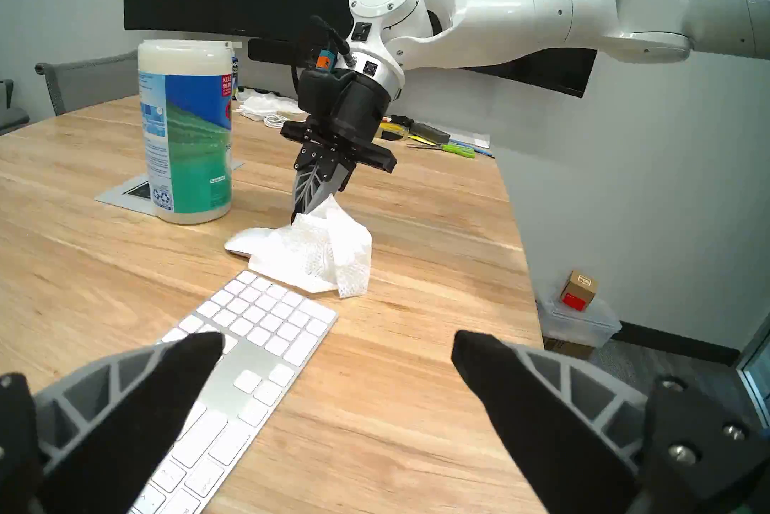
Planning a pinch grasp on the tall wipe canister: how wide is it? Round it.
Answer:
The width of the tall wipe canister is 10 centimeters.
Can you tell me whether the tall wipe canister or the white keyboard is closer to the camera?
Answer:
Of the tall wipe canister and the white keyboard, nearest the camera position is the white keyboard.
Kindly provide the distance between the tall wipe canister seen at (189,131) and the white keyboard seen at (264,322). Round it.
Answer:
Straight-line distance, the tall wipe canister to the white keyboard: 23 centimeters.
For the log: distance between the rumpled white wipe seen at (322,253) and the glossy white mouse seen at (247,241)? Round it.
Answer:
Taking depth into account, the rumpled white wipe and the glossy white mouse are 10 centimeters apart.
